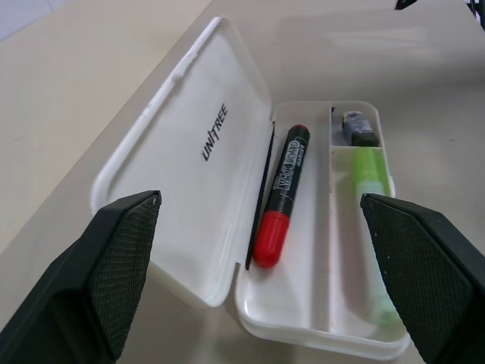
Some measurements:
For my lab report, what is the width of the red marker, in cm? 1.6 centimeters.
